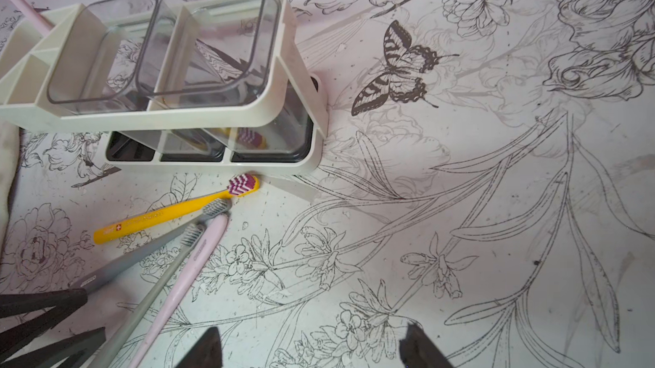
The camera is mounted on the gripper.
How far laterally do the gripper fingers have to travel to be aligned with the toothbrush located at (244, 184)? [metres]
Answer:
Maybe 0.057 m to the left.
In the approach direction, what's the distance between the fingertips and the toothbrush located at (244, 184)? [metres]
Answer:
0.146 m along the approach axis.
